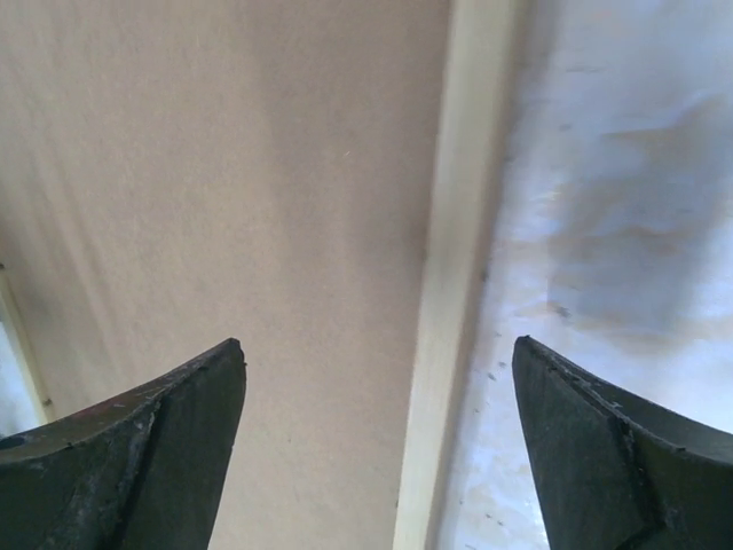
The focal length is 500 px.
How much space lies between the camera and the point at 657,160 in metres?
0.127

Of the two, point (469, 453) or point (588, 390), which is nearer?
point (588, 390)

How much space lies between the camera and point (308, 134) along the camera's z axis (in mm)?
179

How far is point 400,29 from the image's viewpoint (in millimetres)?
148

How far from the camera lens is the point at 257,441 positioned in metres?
0.281

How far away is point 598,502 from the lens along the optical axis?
0.087 metres

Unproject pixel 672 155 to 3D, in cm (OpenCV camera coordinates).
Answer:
(8.0, -3.1, 12.4)

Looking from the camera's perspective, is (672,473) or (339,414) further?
(339,414)

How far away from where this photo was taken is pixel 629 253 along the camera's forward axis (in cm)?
14.0

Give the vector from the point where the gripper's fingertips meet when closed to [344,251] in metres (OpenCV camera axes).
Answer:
(-0.012, -0.031, 0.045)

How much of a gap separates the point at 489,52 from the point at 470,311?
0.085m

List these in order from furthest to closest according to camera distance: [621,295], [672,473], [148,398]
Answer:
[621,295], [148,398], [672,473]

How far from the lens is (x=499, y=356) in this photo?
6.96 inches

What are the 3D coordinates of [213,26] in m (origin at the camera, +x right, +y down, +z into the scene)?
(-0.055, -0.089, 0.181)

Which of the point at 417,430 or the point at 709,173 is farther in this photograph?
the point at 417,430

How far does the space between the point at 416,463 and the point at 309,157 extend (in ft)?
0.462

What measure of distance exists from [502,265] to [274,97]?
10.0cm

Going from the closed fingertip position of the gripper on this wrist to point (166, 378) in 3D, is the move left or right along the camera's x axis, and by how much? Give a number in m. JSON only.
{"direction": "left", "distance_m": 0.047}

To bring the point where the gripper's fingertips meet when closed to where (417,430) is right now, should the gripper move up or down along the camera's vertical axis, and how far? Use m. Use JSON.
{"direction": "down", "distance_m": 0.046}

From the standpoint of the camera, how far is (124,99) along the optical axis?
223mm

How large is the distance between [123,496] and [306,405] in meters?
0.166

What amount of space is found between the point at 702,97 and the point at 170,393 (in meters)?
0.139

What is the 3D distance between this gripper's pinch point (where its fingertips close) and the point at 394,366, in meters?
0.059

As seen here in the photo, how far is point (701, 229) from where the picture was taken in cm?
12.8

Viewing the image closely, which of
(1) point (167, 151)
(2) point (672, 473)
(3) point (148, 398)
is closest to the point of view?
(2) point (672, 473)

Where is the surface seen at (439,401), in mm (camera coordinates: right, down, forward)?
(30, 52, 201)

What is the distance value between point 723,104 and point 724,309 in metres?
0.055
